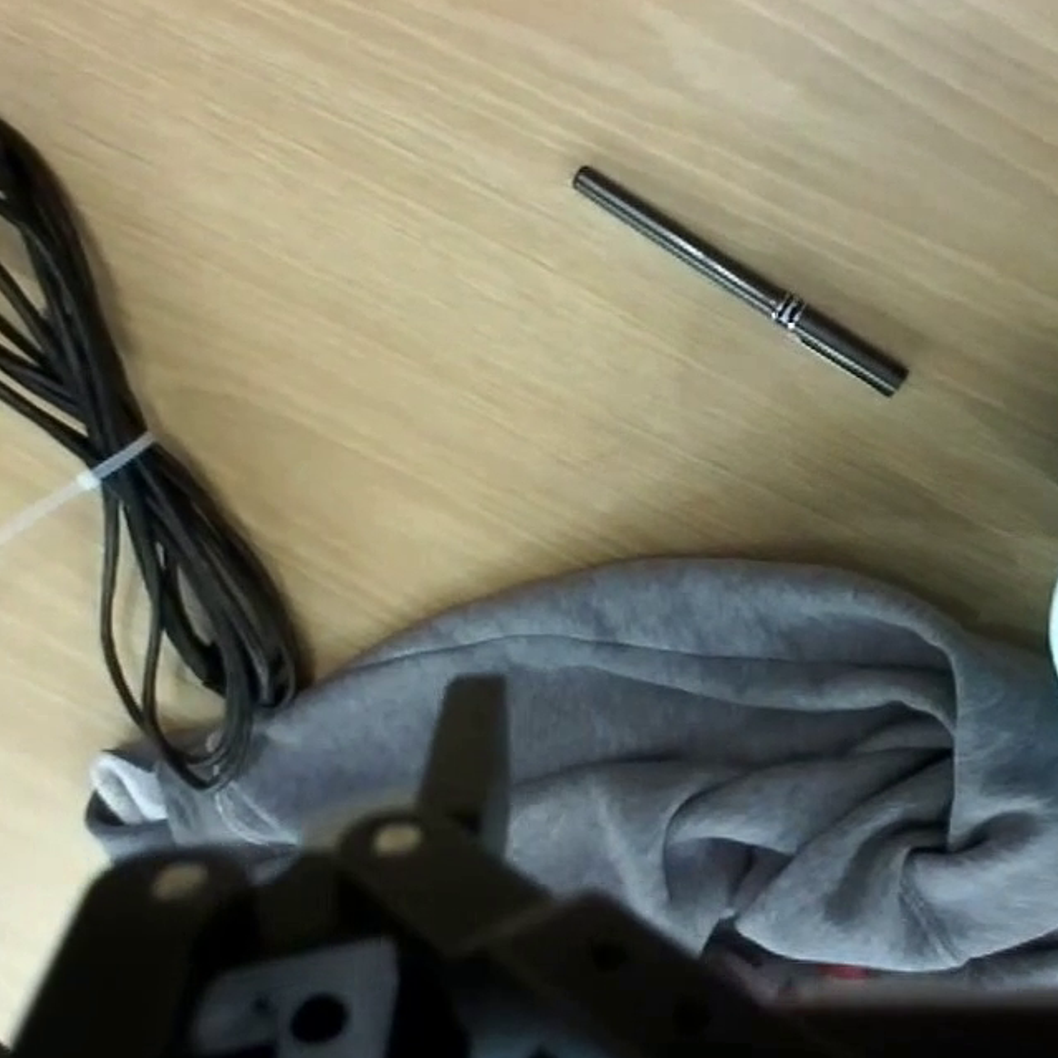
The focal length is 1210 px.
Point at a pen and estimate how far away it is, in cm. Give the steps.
Pixel: (742, 280)
Endpoints: (575, 174), (902, 387)
Span in pixels = √((902 - 575)² + (387 - 174)²) = 390 px
Real span ≈ 13.7 cm
Distance = focal length × real span / span in pixels = 1210 × 13.7 / 390 = 42.5 cm
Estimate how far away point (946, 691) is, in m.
0.402
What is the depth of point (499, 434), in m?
0.487
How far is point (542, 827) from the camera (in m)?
0.493
